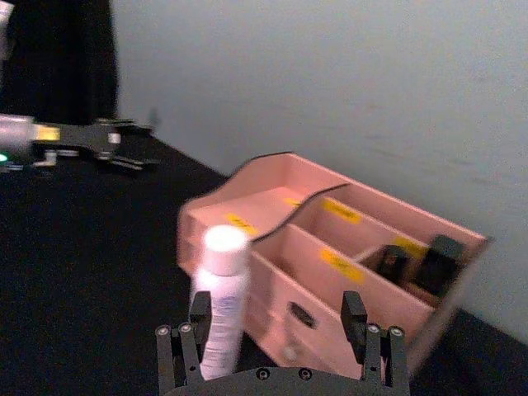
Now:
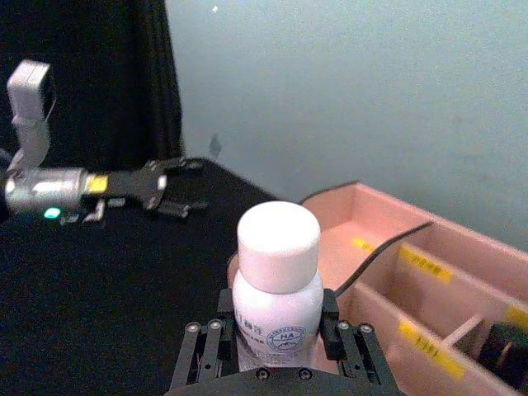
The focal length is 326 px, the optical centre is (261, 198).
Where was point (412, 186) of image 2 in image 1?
[334, 160]
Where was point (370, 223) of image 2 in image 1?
[300, 186]
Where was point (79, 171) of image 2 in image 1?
[29, 119]
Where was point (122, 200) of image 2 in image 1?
[75, 151]
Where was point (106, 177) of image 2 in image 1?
[57, 128]
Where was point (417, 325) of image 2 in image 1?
[332, 250]
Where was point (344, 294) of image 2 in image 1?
[279, 231]
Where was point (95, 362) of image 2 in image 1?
[47, 299]
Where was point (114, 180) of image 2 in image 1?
[66, 131]
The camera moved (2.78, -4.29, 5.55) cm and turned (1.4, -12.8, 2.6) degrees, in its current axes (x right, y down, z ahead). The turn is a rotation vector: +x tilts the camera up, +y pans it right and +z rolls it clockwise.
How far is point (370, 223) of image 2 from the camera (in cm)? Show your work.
Match in image 1: (300, 186)
Lens distortion: small
Corrected for the turn = (300, 186) rotated by (-1.4, 12.8, -2.6) degrees = (377, 190)
Parallax in y = 190 − 223 = -33 px
Pixels from centre = 190 − 198 = -8 px
Depth = (focal length × move down − pixels from centre × move ahead) / parallax = (326 × (-4.29) − (-8) × 5.55) / (-33) = (-1398.54 − (-44.4)) / (-33) = -1354.14 / (-33) = 41.0 cm
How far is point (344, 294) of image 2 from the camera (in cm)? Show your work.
Match in image 1: (279, 231)
Lens distortion: small
Corrected for the turn = (279, 231) rotated by (-1.4, 12.8, -2.6) degrees = (356, 238)
Parallax in y = 238 − 294 = -56 px
Pixels from centre = 238 − 198 = 40 px
Depth = (focal length × move down − pixels from centre × move ahead) / parallax = (326 × (-4.29) − 40 × 5.55) / (-56) = (-1398.54 − 222) / (-56) = -1620.54 / (-56) = 28.9 cm
